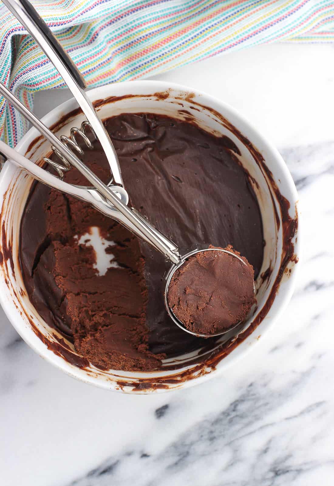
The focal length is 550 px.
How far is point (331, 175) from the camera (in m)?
0.297
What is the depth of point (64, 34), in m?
0.268
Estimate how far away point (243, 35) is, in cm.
27.8
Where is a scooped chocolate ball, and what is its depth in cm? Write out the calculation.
Location: (212, 291)
Edge pixels: (178, 319), (247, 261)
Size in pixels = sqrt((247 - 178)**2 + (319 - 261)**2) = 90 px
True size ~ 4.2 cm
Depth = focal length * true size / size in pixels = 550 * 4.2 / 90 = 25.7 cm
